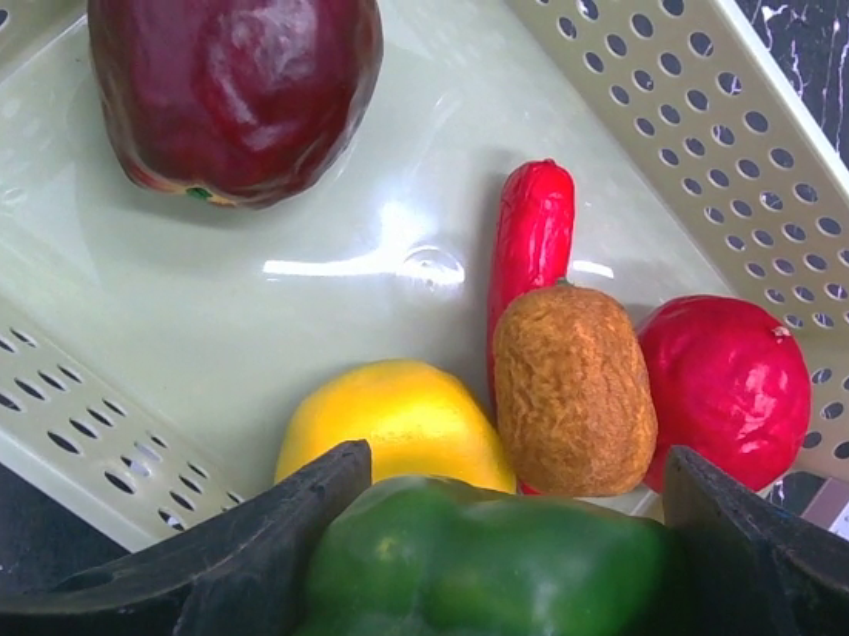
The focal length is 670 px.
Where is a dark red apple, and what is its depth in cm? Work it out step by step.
Pixel: (239, 77)
Edge pixels: (102, 104), (367, 104)
Size in pixels = 367 - 102 = 265 px
Physical size: about 6.7 cm
Depth = focal length * physical size / size in pixels = 670 * 6.7 / 265 = 16.9 cm
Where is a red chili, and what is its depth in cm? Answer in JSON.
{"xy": [538, 196], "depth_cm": 22.5}
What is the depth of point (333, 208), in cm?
23.0
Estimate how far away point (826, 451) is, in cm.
24.0
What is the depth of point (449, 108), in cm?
24.1
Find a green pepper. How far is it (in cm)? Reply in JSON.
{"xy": [496, 615], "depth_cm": 8.4}
